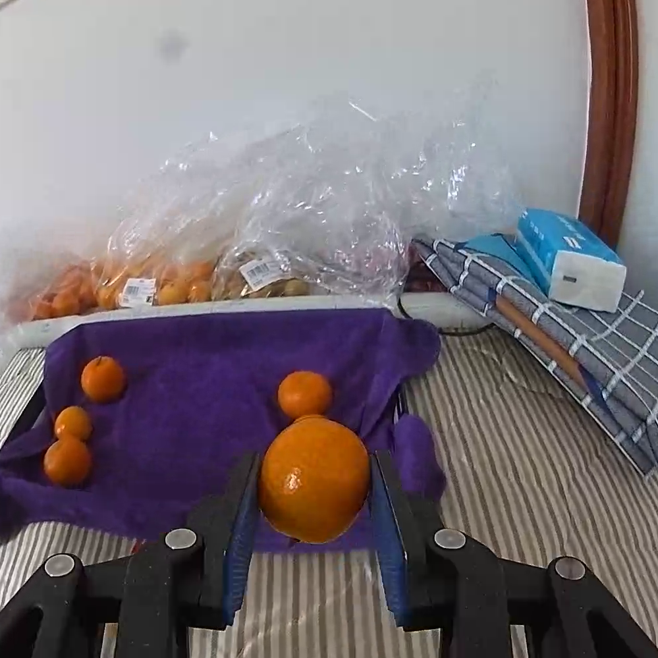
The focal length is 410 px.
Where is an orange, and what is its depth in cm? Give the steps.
Pixel: (315, 464)
Edges: (286, 534), (341, 425)
Apparent size = √((341 − 286)² + (534 − 425)²) = 122 px
Physical size ≈ 3.4 cm
Distance = focal length × physical size ÷ apparent size = 410 × 3.4 ÷ 122 = 11.4 cm
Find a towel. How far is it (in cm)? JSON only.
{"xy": [199, 402], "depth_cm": 33.1}
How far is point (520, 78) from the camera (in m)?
0.384
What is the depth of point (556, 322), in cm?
28.5
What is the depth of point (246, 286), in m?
0.426
